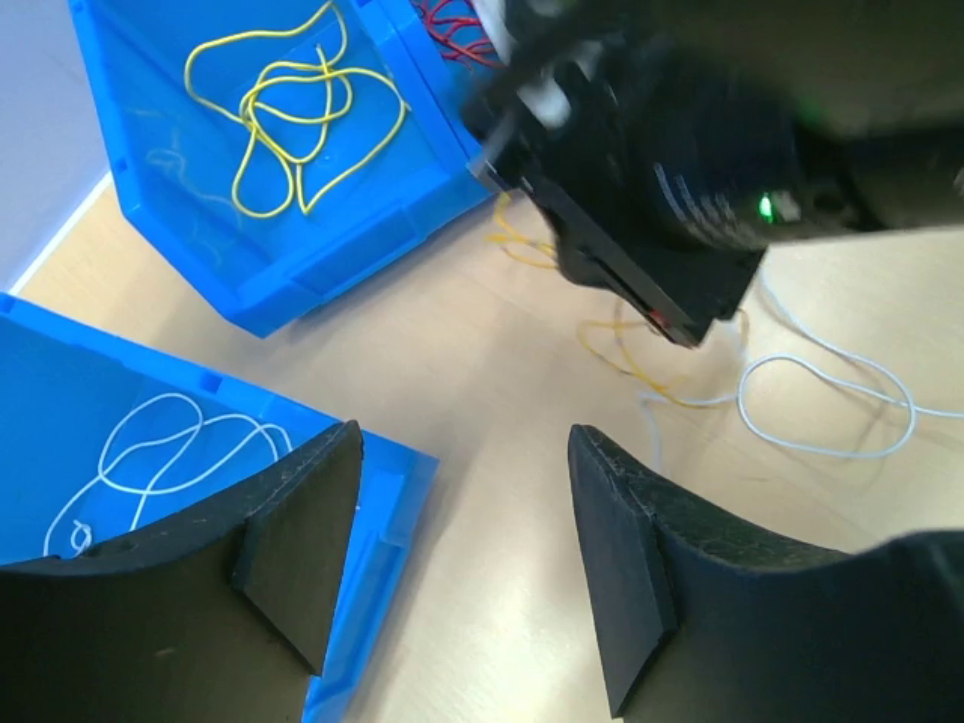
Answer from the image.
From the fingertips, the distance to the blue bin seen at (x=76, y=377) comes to 293mm.
